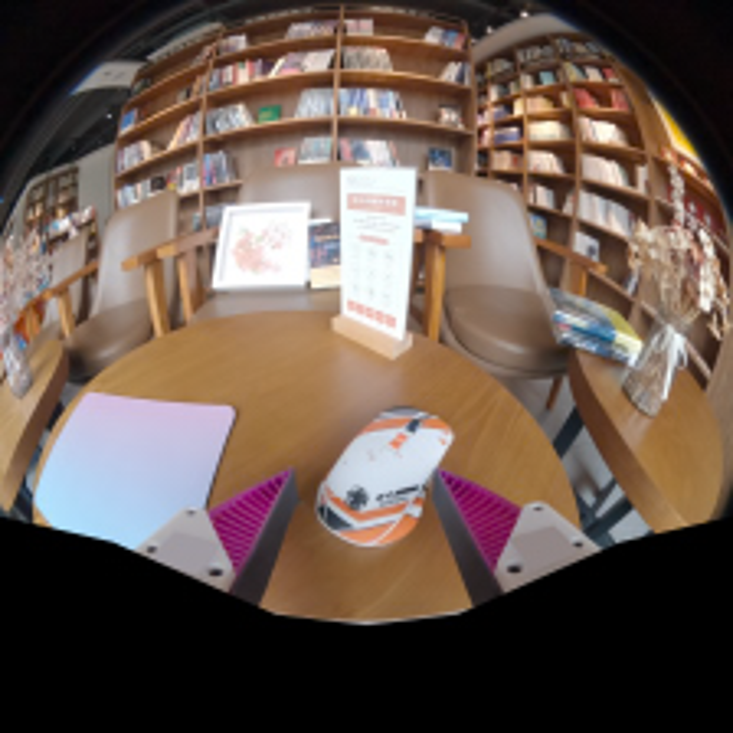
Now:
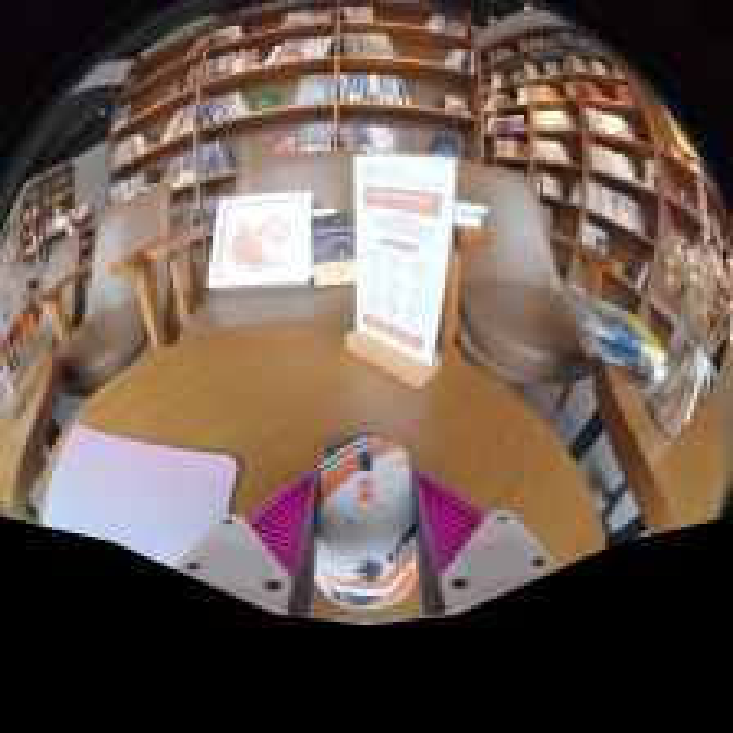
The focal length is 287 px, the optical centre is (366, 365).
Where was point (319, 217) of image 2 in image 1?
[315, 226]
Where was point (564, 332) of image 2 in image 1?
[545, 329]
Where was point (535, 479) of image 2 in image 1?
[495, 433]
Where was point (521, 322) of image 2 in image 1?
[503, 320]
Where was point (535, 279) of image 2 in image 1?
[521, 284]
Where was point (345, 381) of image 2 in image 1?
[330, 353]
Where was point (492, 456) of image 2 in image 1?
[454, 412]
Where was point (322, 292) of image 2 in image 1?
[317, 294]
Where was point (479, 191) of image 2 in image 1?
[465, 201]
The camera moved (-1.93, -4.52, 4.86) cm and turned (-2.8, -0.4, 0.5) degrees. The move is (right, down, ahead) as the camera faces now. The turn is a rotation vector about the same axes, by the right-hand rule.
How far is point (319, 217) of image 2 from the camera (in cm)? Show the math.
In image 1: (315, 226)
Lens distortion: too large to triangulate
Depth ≈ 70.8 cm
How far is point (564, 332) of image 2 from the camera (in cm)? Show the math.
In image 1: (545, 329)
Lens distortion: too large to triangulate
Depth ≈ 58.3 cm
